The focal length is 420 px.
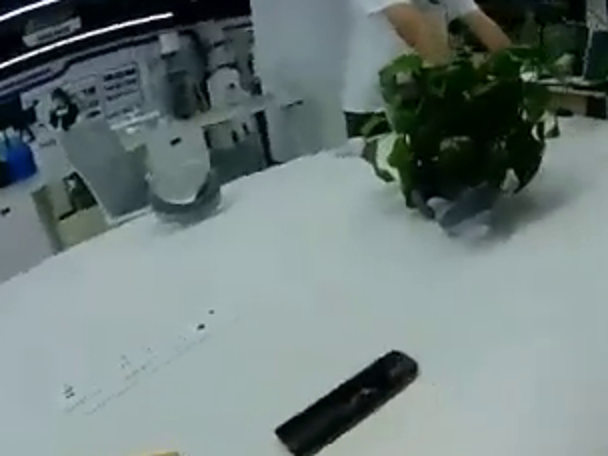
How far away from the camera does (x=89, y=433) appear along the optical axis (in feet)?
1.24

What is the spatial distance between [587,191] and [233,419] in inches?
30.59

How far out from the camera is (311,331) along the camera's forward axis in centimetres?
48.4

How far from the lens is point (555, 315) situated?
41.4 cm

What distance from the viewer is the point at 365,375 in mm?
384

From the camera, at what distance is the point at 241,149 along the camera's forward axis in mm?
3413

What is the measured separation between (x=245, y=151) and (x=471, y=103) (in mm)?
2947

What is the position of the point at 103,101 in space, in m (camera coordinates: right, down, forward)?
(-2.604, -1.587, 4.753)

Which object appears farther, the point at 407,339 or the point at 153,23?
the point at 153,23

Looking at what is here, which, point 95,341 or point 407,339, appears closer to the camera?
point 407,339

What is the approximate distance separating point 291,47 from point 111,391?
300.2 centimetres

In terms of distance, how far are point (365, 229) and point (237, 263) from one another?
0.22 metres

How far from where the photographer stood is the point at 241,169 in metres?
3.45

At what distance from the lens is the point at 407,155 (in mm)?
702

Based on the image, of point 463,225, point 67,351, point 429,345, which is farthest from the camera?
point 463,225

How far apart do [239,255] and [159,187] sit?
1.120ft

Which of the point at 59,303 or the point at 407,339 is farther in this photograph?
the point at 59,303

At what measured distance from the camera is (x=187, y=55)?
5082 mm

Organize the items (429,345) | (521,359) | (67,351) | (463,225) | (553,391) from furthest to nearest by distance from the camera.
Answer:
(463,225) > (67,351) > (429,345) > (521,359) > (553,391)

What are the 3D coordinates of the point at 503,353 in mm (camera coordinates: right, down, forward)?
(200, 129, 383)

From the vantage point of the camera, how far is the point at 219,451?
341 mm

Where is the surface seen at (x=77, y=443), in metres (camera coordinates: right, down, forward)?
(-0.259, 0.218, 0.366)

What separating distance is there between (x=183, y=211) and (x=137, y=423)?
1.834ft
